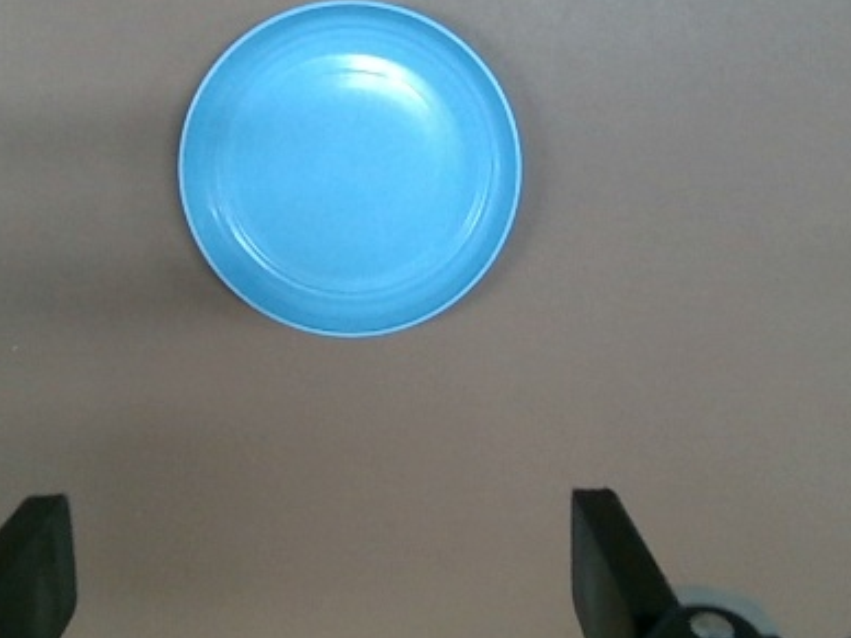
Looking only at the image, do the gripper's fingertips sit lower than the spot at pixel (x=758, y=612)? No.
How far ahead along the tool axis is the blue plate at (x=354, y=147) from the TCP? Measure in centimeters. ~34.9 cm.
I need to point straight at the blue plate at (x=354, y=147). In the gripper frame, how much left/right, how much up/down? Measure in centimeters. Left 0.1 cm and up 4.7 cm.
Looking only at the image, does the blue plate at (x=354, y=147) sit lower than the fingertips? No.
